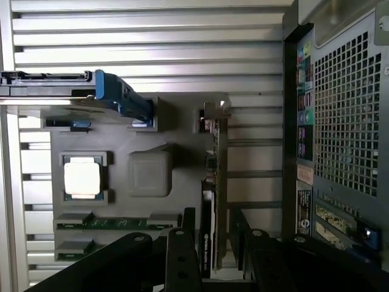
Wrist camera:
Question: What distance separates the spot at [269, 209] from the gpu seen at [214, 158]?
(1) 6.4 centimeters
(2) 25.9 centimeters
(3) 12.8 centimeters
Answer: (3) 12.8 centimeters

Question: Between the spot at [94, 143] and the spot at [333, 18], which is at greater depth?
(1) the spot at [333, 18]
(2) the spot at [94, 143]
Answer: (2) the spot at [94, 143]

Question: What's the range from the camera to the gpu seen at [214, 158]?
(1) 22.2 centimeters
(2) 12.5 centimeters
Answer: (1) 22.2 centimeters

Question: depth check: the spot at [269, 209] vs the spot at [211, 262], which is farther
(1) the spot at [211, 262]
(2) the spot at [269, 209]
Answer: (2) the spot at [269, 209]

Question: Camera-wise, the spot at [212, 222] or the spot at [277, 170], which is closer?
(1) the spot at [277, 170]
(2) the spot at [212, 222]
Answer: (2) the spot at [212, 222]

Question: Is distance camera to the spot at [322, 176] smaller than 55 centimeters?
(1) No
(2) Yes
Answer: (2) Yes

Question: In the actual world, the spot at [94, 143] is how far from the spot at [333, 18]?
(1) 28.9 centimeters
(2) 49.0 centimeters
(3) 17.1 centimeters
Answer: (1) 28.9 centimeters

